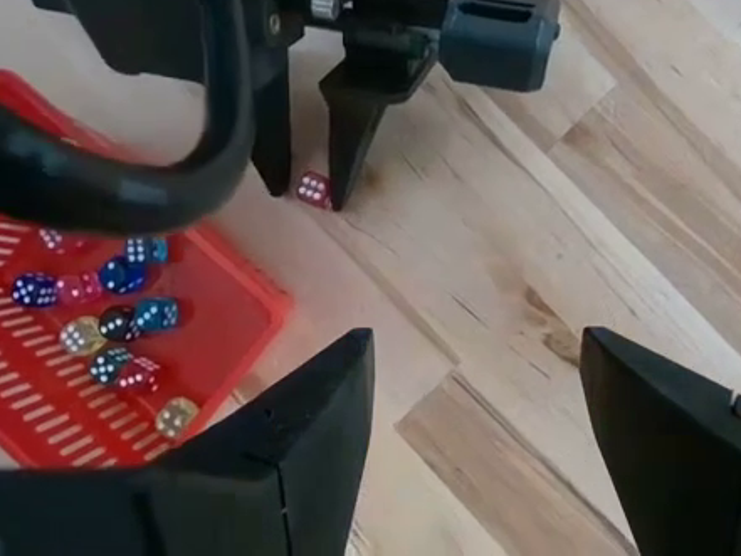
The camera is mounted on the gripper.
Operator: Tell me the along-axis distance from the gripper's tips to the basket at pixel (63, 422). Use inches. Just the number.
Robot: 3.6
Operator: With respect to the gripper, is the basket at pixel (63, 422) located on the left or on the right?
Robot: left
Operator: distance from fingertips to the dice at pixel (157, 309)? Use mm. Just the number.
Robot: 193
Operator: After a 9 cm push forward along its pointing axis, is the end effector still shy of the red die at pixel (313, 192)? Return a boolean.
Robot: True
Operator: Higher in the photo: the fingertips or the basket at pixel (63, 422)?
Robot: The fingertips
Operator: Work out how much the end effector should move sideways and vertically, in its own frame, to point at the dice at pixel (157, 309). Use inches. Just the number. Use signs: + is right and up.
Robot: [-5.4, -2.2]
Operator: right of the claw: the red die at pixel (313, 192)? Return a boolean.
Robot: False
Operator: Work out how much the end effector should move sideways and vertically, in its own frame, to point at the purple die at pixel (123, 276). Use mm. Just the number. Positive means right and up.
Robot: [-153, -42]
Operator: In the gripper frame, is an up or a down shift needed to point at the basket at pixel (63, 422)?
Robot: down
